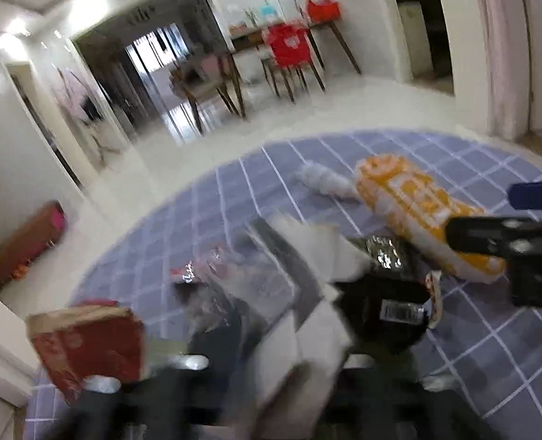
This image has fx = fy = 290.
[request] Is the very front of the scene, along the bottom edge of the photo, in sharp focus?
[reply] No, the dark forms along the bottom edge are strongly blurred.
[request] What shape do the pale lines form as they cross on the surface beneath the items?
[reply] A grid of four-sided cells
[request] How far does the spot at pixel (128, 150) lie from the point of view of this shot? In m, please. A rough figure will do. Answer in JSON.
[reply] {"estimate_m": 3.6}
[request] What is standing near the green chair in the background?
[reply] The chair in the background is red rather than green, and it stands near a table.
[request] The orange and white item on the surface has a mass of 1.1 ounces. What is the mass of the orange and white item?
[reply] The orange and white item has a mass of 1.1 ounces.
